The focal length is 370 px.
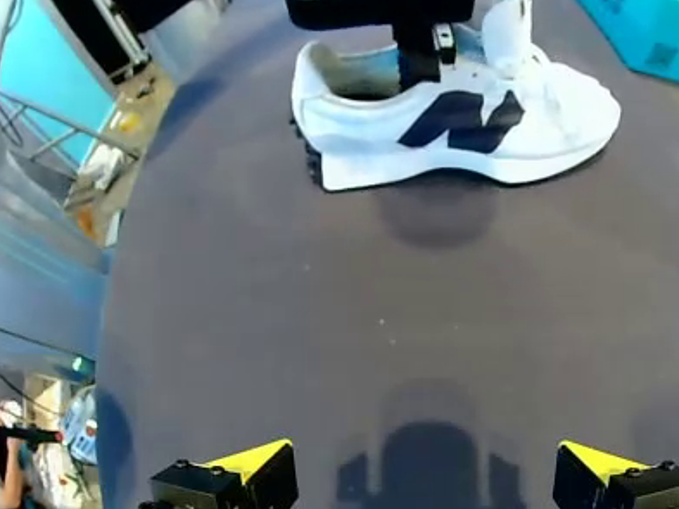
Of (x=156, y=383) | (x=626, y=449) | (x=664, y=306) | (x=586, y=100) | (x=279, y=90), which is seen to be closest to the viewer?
(x=626, y=449)

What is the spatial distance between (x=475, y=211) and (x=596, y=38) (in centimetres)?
38.8

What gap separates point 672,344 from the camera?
0.193 metres

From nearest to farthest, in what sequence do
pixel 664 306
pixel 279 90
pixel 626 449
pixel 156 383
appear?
pixel 626 449 < pixel 664 306 < pixel 156 383 < pixel 279 90

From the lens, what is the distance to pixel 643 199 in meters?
0.251

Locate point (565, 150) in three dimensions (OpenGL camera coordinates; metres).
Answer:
(0.179, 0.094, -0.251)

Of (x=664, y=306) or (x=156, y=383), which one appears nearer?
(x=664, y=306)

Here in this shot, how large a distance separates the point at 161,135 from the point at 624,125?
0.565 meters

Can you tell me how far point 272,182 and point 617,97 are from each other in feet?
1.307

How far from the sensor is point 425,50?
0.202 metres

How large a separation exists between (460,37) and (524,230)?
16.4cm

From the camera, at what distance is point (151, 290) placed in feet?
1.093

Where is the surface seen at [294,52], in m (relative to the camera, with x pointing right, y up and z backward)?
(-0.076, 0.279, -0.448)

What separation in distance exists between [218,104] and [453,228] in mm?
347

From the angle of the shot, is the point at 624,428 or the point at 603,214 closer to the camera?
the point at 624,428

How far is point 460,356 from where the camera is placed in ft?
0.780

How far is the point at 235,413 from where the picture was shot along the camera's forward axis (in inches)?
10.29

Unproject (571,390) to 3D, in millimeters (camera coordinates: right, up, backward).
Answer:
(162, -94, -206)

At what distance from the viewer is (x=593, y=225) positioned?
0.253 meters

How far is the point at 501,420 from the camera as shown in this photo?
0.211 m

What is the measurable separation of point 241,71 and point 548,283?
18.41 inches

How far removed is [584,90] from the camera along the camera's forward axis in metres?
0.247

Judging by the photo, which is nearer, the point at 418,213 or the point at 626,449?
the point at 626,449
